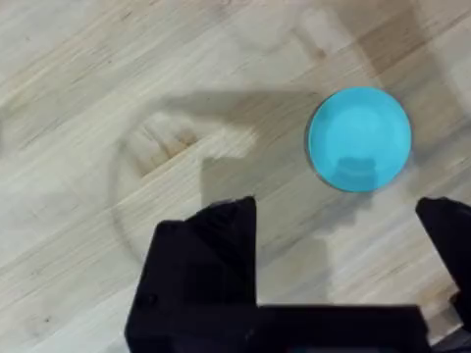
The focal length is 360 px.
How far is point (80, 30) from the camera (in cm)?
36.6
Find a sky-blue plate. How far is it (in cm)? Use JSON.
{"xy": [360, 131], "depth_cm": 39.5}
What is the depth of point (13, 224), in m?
0.381
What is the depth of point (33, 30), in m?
0.362
